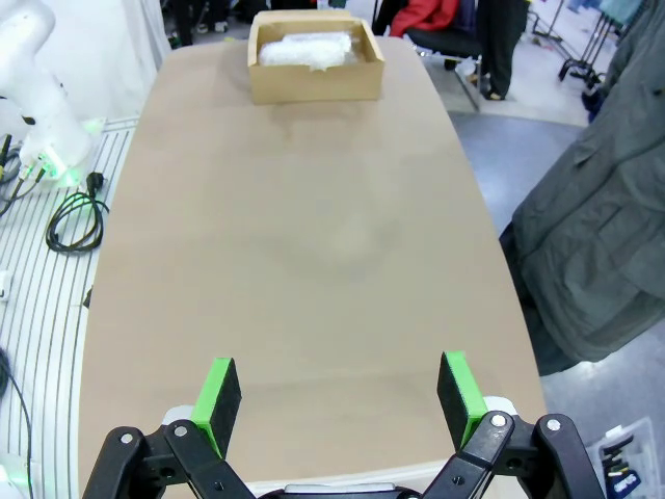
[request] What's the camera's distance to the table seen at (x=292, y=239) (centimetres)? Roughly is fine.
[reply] It's about 52 cm away.
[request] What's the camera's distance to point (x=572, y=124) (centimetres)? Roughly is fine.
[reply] It's about 226 cm away.
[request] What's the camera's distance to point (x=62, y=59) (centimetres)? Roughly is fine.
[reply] It's about 137 cm away.
